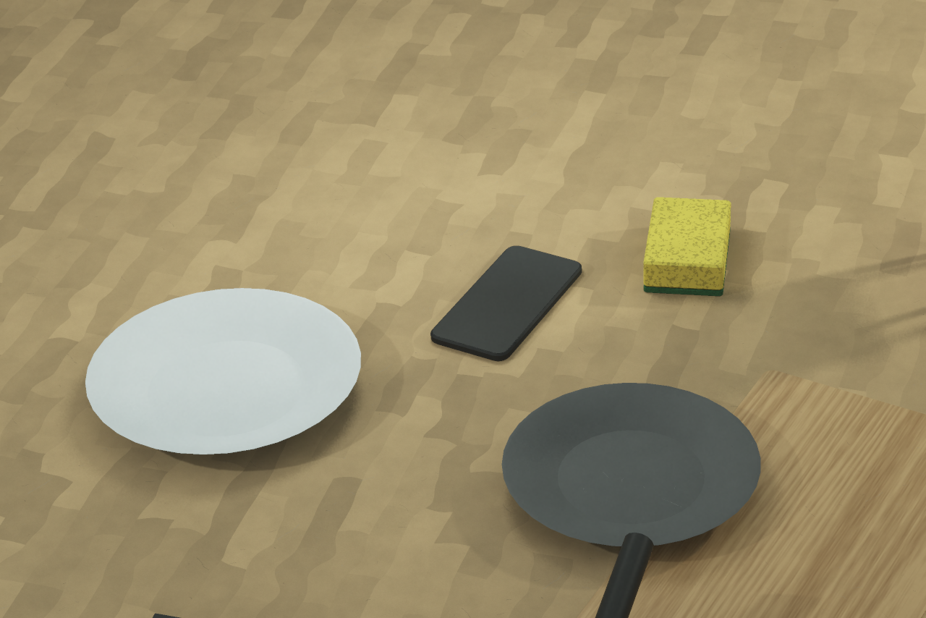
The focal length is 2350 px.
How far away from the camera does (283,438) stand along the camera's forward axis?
1860 millimetres

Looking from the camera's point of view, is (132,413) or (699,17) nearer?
(132,413)

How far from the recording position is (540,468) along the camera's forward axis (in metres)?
1.838

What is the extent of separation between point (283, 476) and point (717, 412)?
0.349 meters

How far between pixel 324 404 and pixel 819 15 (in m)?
0.811

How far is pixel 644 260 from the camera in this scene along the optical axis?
2.029m

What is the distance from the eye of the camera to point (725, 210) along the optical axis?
208.5 centimetres

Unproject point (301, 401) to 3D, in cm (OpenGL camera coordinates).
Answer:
(-13.3, -7.7, -193.1)

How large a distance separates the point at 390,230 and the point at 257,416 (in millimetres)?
293

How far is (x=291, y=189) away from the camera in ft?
7.239

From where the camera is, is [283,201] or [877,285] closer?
[877,285]

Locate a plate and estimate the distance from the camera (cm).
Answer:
(631, 464), 184.6 cm

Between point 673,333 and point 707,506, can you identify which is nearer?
point 707,506

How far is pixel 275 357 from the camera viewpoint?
198.4cm

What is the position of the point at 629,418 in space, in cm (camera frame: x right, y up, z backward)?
(13.4, -8.8, -188.7)

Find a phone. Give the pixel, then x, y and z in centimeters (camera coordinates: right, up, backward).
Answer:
(506, 303), at (3.8, 0.5, -202.6)

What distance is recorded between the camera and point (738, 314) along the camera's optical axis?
6.600 ft

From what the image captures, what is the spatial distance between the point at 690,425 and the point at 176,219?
567mm

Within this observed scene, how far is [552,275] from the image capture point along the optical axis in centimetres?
205.8
